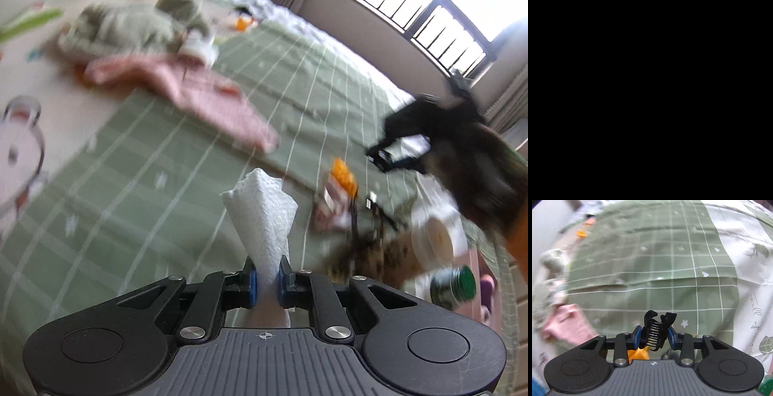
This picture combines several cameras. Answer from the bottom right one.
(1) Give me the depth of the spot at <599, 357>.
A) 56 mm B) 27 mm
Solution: A
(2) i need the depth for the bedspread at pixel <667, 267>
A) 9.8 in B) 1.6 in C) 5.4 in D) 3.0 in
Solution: A
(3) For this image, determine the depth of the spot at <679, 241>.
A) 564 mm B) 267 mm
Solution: B
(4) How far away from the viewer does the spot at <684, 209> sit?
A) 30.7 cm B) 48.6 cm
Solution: A
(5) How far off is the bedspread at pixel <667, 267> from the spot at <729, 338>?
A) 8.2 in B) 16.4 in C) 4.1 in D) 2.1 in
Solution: A
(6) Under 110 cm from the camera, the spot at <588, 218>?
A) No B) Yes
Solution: B
